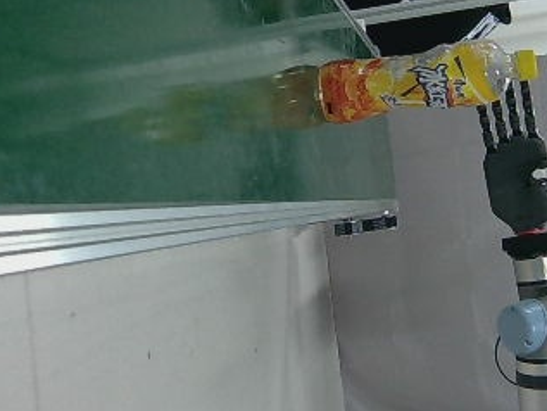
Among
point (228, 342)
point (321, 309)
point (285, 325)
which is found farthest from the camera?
point (321, 309)

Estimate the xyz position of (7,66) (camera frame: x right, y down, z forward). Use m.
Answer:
(-0.084, -0.044, 0.258)

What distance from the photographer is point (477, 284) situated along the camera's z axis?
1.634 m

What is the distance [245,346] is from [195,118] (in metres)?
0.727

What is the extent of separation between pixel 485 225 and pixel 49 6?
4.734 feet

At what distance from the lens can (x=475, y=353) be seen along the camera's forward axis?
1.639m

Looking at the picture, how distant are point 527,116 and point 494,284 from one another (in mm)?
458

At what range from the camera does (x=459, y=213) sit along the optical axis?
164.0 centimetres

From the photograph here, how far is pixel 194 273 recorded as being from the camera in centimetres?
96.4

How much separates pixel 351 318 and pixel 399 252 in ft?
0.575

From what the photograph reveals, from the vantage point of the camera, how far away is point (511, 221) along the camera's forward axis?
1279 millimetres

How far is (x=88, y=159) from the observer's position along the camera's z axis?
1.006 ft

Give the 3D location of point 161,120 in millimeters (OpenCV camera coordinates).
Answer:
(-53, -41, 382)

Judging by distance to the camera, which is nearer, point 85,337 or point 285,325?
point 85,337

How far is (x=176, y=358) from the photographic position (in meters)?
0.888

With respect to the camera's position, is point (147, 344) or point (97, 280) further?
point (147, 344)

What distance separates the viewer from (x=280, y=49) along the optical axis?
657 millimetres

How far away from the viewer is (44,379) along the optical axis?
2.100 feet

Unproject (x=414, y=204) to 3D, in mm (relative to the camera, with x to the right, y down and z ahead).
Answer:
(297, -2, 1663)

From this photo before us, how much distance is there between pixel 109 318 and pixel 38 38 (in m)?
0.504

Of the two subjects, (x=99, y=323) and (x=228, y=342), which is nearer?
(x=99, y=323)

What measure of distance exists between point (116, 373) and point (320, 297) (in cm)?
88.9

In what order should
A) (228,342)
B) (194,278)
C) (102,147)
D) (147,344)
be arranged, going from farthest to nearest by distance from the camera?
(228,342)
(194,278)
(147,344)
(102,147)
